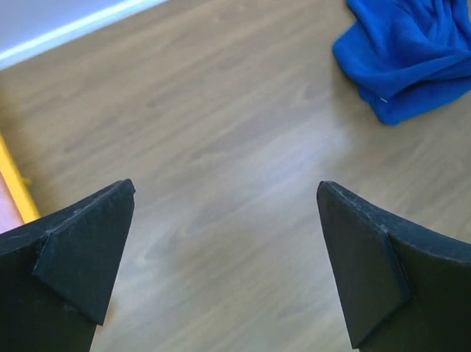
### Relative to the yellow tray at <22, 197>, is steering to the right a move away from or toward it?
away from

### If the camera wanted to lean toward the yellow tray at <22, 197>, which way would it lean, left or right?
left

